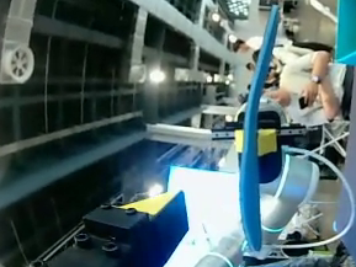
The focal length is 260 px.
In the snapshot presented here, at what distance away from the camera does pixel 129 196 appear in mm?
7586

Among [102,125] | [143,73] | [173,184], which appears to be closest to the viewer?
[173,184]

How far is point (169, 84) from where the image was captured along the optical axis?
8251 millimetres

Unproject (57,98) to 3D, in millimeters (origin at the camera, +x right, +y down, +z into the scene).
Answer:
(-2573, -581, 4950)

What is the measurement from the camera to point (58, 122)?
5125 mm

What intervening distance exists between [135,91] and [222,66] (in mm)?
2907

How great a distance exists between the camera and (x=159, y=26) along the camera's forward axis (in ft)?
24.226

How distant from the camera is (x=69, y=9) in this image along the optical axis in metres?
4.505

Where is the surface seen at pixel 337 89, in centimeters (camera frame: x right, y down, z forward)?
(95.4, -26.2, 132.8)

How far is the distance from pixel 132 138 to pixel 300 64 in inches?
246.29

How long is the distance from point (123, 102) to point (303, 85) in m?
6.146

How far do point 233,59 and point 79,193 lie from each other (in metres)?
5.909

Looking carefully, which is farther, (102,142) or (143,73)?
(143,73)

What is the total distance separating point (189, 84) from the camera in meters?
8.386

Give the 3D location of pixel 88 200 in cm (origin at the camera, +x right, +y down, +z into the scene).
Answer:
(-233.6, 164.5, 604.2)

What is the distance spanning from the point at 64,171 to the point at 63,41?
256.6cm

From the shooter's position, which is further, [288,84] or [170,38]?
[170,38]

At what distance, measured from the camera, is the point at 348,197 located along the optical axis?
778 mm

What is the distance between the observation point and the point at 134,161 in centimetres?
761.6

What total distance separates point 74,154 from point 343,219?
580.1cm

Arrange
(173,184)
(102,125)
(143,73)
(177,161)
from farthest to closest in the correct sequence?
1. (177,161)
2. (143,73)
3. (102,125)
4. (173,184)

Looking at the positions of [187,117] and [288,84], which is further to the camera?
[187,117]

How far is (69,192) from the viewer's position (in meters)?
5.410
